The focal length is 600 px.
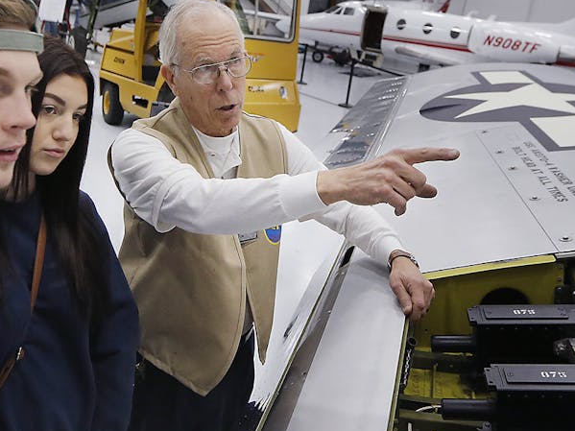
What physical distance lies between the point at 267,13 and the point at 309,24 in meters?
8.99

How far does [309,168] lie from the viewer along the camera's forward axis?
1844 millimetres

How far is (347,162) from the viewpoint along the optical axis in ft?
8.79

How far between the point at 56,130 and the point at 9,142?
0.35 meters

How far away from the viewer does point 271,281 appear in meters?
1.80

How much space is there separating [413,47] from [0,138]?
13.0m

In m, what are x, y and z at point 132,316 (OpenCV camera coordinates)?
(-0.34, 0.21, 1.35)

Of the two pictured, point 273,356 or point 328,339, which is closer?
point 328,339

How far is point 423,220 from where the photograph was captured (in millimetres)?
2248

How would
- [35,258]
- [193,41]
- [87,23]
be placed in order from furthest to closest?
[87,23] → [193,41] → [35,258]

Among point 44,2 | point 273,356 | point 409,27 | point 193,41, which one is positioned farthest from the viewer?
point 409,27

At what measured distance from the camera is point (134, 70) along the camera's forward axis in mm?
6300

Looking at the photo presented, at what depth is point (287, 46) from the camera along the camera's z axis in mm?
5909

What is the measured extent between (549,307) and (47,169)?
5.03 feet

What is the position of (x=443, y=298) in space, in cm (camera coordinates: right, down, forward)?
(51, 26, 203)

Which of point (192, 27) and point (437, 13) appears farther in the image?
point (437, 13)

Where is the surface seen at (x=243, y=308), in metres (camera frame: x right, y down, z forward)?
(-0.12, 0.23, 1.62)

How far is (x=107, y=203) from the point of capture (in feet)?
15.6

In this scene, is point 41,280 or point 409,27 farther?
point 409,27

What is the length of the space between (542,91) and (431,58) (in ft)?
31.6

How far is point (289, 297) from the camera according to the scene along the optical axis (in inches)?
151

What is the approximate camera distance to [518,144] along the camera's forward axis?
285 cm

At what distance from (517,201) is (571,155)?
22.5 inches
